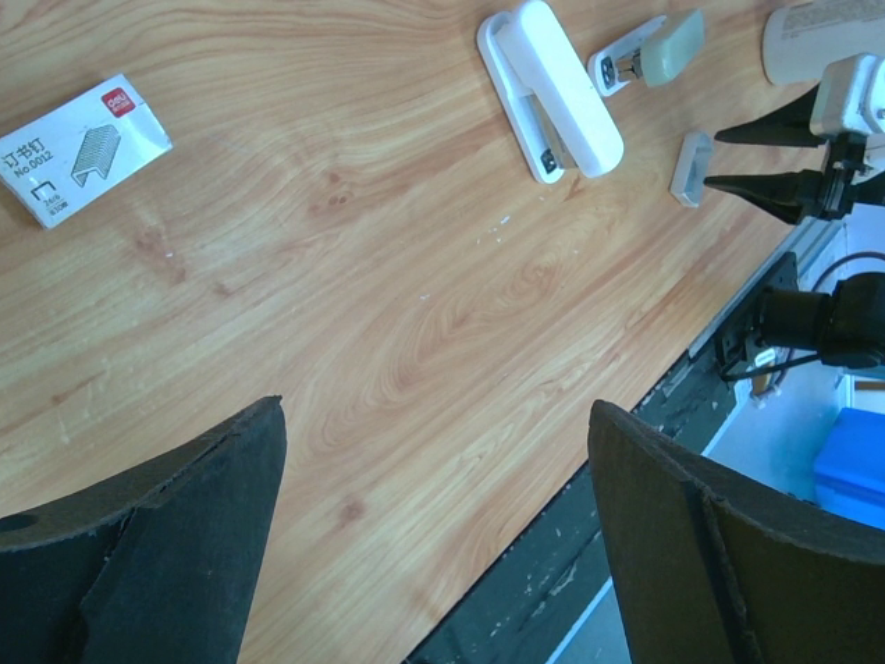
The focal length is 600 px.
Question: Looking at this photo, what's the depth of the small white box at (92, 142) (centimeters)? Round it. Leave out the unit.
Answer: 21

Question: How long is the small white box at (92, 142) (centimeters)? Round it. Leave out the unit.
Answer: 5

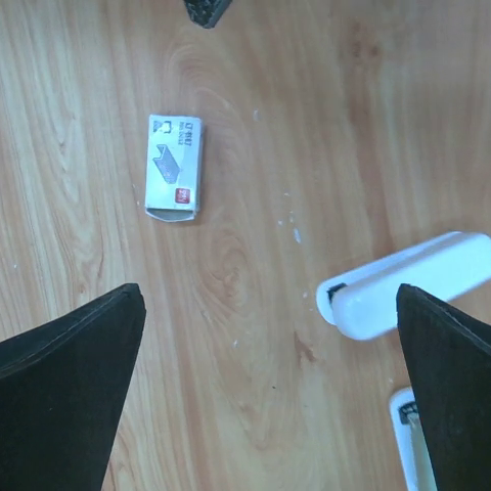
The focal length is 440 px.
Question: Looking at this photo, what's the depth of the small white box at (172, 202) (centimeters)? Round it. Leave out the unit.
Answer: 25

